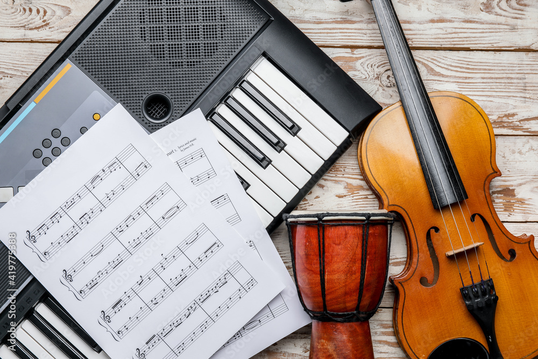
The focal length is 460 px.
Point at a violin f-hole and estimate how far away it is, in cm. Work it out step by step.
Pixel: (433, 259)
Edges: (430, 286), (432, 226)
Size in the image = √((432 - 430)² + (286 - 226)²) = 60 px
Real size ≈ 6.9 cm
Depth = focal length · real size / size in the image = 460 · 6.9 / 60 = 52.9 cm
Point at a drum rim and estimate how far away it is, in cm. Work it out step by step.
Pixel: (337, 216)
Edges: (282, 216), (395, 215)
Size in the image = √((395 - 282)² + (216 - 215)²) = 113 px
Real size ≈ 11.9 cm
Depth = focal length · real size / size in the image = 460 · 11.9 / 113 = 48.4 cm
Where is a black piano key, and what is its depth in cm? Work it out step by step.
Pixel: (240, 141)
Edges: (211, 115), (268, 165)
Size in the image = √((268 - 211)² + (165 - 115)²) = 76 px
Real size ≈ 8.9 cm
Depth = focal length · real size / size in the image = 460 · 8.9 / 76 = 53.9 cm
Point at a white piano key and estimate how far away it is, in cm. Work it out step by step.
Pixel: (300, 101)
Edges: (256, 63), (343, 140)
Size in the image = √((343 - 256)² + (140 - 63)²) = 116 px
Real size ≈ 13.7 cm
Depth = focal length · real size / size in the image = 460 · 13.7 / 116 = 54.3 cm
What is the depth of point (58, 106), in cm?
53.9
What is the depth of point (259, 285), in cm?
55.1
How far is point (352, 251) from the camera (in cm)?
49.0
